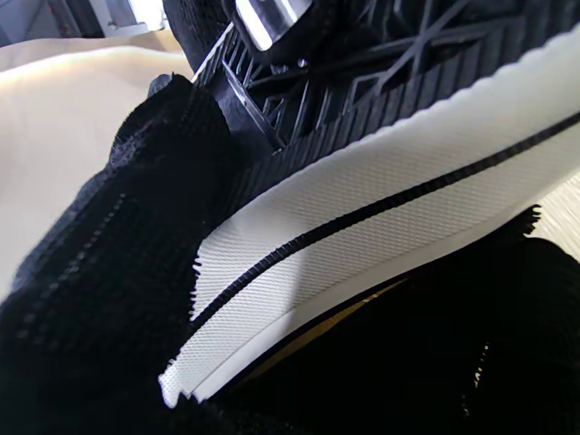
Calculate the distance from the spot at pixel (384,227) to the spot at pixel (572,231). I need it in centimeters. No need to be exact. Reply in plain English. distance from the spot at pixel (384,227) to the spot at pixel (572,231) is roughly 27 centimeters
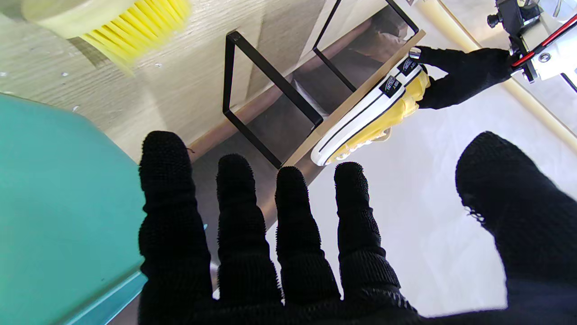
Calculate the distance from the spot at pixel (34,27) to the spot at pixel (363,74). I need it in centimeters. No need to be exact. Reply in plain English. distance from the spot at pixel (34,27) to the spot at pixel (363,74) is roughly 62 centimeters
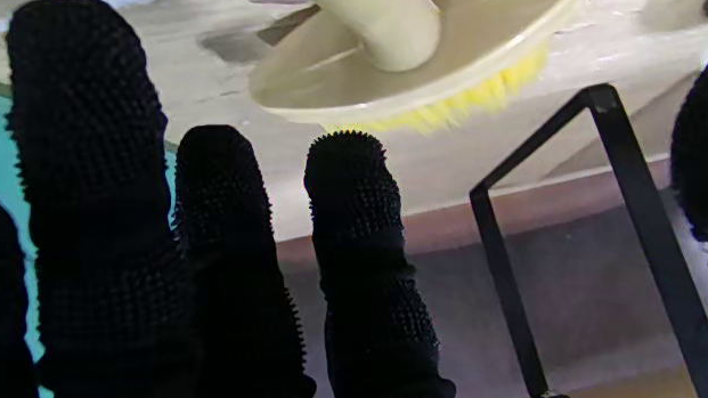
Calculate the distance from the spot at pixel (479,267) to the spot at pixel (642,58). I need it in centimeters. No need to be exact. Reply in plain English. distance from the spot at pixel (479,267) to the spot at pixel (642,58) is roughly 28 centimeters
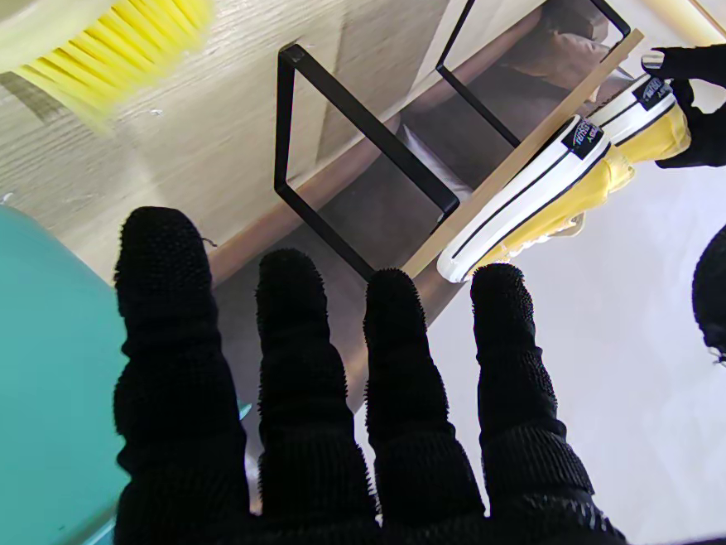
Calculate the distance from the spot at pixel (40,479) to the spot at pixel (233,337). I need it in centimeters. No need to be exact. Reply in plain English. distance from the spot at pixel (40,479) to the spot at pixel (233,337) is roughly 35 centimeters
